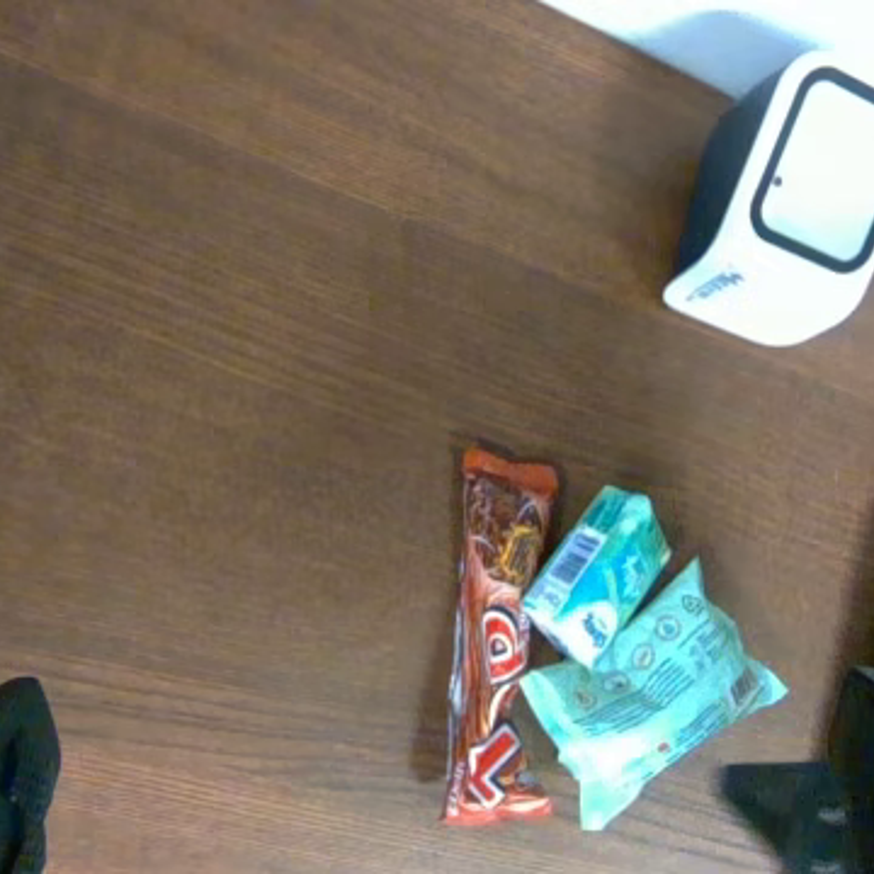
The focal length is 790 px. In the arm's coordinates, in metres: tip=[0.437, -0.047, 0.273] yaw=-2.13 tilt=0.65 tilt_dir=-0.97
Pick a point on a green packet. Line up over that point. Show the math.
Green packet: pixel (676, 680)
Spot straight below the gripper: (267, 585)
Error right in the image ≈ 0.193 m
Error up in the image ≈ -0.044 m
Image right, in the arm's axes = (cos(yaw), sin(yaw)) = (cos(-2.13), sin(-2.13)) = (-0.531, -0.848)
Image up, in the arm's axes = (-sin(yaw), cos(yaw)) = (0.848, -0.531)
Move = error right × image right + error up × image up = 0.193 × (-0.531, -0.848) + (-0.044) × (0.848, -0.531) = (-0.140, -0.140) m
Goal = tip + move = (0.437, -0.047) + (-0.140, -0.140) = (0.297, -0.187) m
Distance to move = √((-0.140)² + (-0.140)²) = 0.198 m
Lined up before the move (within 0.02 m)? 0.198 ≥ 0.02, so no
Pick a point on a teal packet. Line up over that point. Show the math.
Teal packet: pixel (600, 571)
Spot straight below the gripper: (267, 585)
Error right in the image ≈ 0.153 m
Error up in the image ≈ 0.008 m
Image right, in the arm's axes = (cos(yaw), sin(yaw)) = (cos(-2.13), sin(-2.13)) = (-0.531, -0.848)
Image up, in the arm's axes = (-sin(yaw), cos(yaw)) = (0.848, -0.531)
Move = error right × image right + error up × image up = 0.153 × (-0.531, -0.848) + 0.008 × (0.848, -0.531) = (-0.074, -0.134) m
Goal = tip + move = (0.437, -0.047) + (-0.074, -0.134) = (0.363, -0.181) m
Distance to move = √((-0.074)² + (-0.134)²) = 0.153 m
Lined up before the move (within 0.02 m)? 0.153 ≥ 0.02, so no
